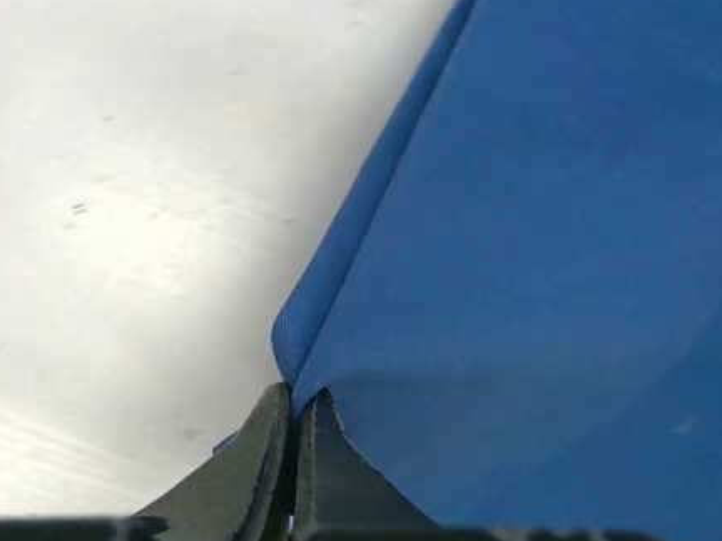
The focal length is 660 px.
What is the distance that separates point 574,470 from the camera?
392 millimetres

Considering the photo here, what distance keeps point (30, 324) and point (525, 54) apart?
317 millimetres

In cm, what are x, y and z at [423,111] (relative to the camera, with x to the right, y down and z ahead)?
(3.6, -9.2, 39.1)

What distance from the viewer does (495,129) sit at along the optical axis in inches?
15.51

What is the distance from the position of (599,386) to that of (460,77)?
0.656 feet

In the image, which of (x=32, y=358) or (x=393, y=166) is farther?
(x=393, y=166)

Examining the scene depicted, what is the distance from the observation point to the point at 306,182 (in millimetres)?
378

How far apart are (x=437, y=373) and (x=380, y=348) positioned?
0.120ft

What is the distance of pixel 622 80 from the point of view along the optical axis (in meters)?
0.415

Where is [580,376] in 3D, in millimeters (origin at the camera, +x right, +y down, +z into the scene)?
(130, 63, 392)

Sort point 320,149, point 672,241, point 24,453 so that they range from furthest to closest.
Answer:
point 672,241, point 320,149, point 24,453

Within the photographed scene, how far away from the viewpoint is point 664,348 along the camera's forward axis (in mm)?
408

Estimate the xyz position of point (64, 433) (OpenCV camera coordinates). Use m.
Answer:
(-0.156, 0.085, 0.331)

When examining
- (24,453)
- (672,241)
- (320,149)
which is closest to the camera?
(24,453)

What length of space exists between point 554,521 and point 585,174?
0.683 feet

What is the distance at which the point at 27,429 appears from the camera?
327 mm

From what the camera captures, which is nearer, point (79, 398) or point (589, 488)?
point (79, 398)

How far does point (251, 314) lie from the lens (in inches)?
14.28

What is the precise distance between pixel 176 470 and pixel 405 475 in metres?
0.127

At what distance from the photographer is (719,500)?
415 mm

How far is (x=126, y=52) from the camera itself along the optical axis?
36.0cm

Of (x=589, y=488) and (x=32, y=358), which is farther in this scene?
(x=589, y=488)

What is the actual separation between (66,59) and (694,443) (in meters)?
0.434
